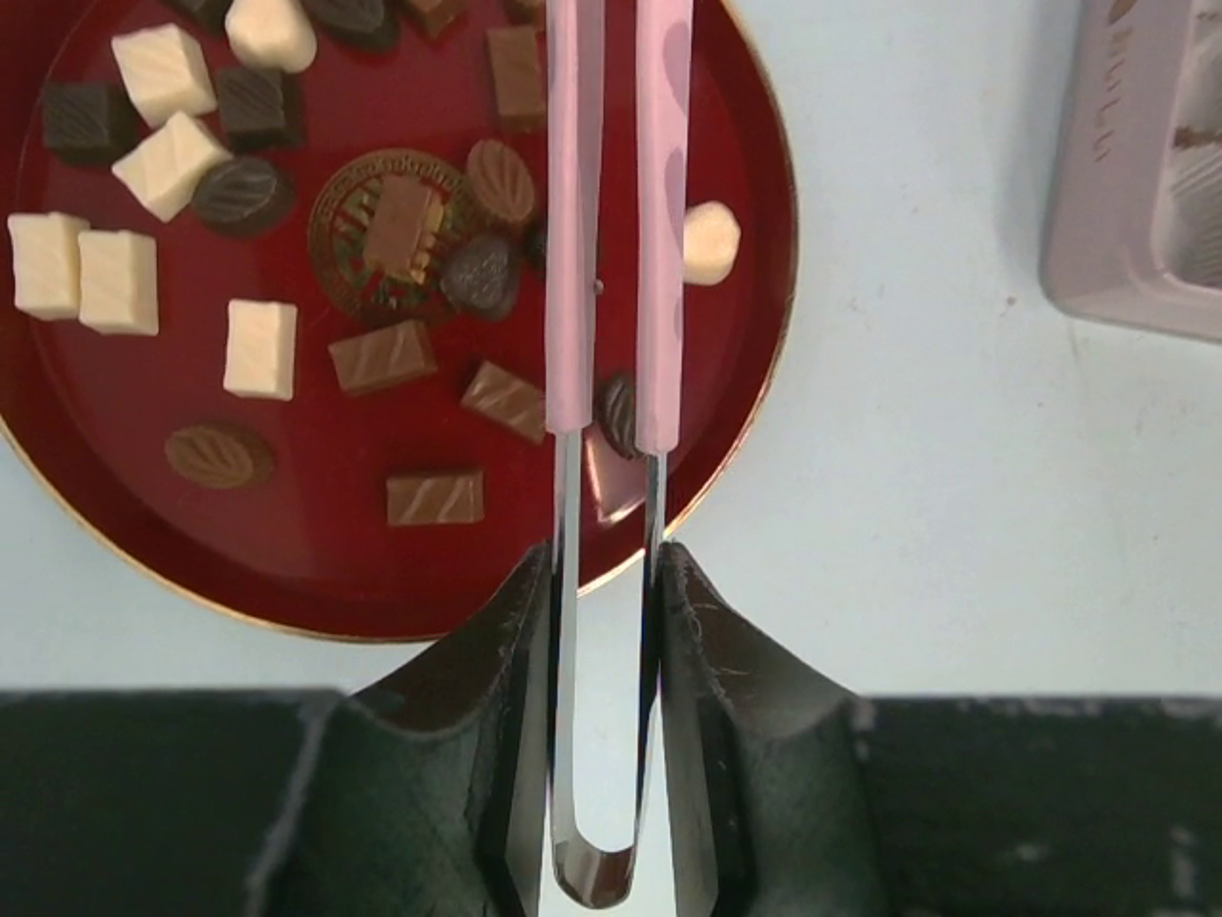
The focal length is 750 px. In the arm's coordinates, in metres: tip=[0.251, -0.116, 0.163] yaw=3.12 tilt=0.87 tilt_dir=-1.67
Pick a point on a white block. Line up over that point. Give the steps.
White block: pixel (163, 65)
Going straight down, the gripper lands at: (579, 501)
Error right in the image ≈ -0.148 m
Error up in the image ≈ 0.160 m
Image right, in the arm's axes = (cos(yaw), sin(yaw)) = (cos(3.12), sin(3.12)) = (-1.000, 0.022)
Image up, in the arm's axes = (-sin(yaw), cos(yaw)) = (-0.022, -1.000)
Move = error right · image right + error up · image up = -0.148 · (-1.000, 0.022) + 0.160 · (-0.022, -1.000) = (0.144, -0.163) m
Target = tip + move = (0.251, -0.116) + (0.144, -0.163) = (0.395, -0.279) m
Length of the move = √(0.144² + (-0.163)²) = 0.217 m
Already lined up (within 0.02 m)? 0.217 ≥ 0.02, so no
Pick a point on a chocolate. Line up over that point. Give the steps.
Chocolate: pixel (384, 358)
Going straight down, the gripper lands at: (579, 501)
Error right in the image ≈ -0.072 m
Error up in the image ≈ 0.055 m
Image right, in the arm's axes = (cos(yaw), sin(yaw)) = (cos(3.12), sin(3.12)) = (-1.000, 0.022)
Image up, in the arm's axes = (-sin(yaw), cos(yaw)) = (-0.022, -1.000)
Move = error right · image right + error up · image up = -0.072 · (-1.000, 0.022) + 0.055 · (-0.022, -1.000) = (0.071, -0.057) m
Target = tip + move = (0.251, -0.116) + (0.071, -0.057) = (0.322, -0.173) m
Length of the move = √(0.071² + (-0.057)²) = 0.091 m
Already lined up (within 0.02 m)? 0.091 ≥ 0.02, so no
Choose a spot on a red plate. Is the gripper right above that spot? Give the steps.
Red plate: pixel (298, 553)
Going straight down, the gripper lands at: (579, 501)
Error right in the image ≈ -0.110 m
Error up in the image ≈ -0.018 m
Image right, in the arm's axes = (cos(yaw), sin(yaw)) = (cos(3.12), sin(3.12)) = (-1.000, 0.022)
Image up, in the arm's axes = (-sin(yaw), cos(yaw)) = (-0.022, -1.000)
Move = error right · image right + error up · image up = -0.110 · (-1.000, 0.022) + (-0.018) · (-0.022, -1.000) = (0.110, 0.016) m
Target = tip + move = (0.251, -0.116) + (0.110, 0.016) = (0.361, -0.100) m
Length of the move = √(0.110² + 0.016²) = 0.111 m
Lined up (within 0.02 m)? 0.111 ≥ 0.02, so no
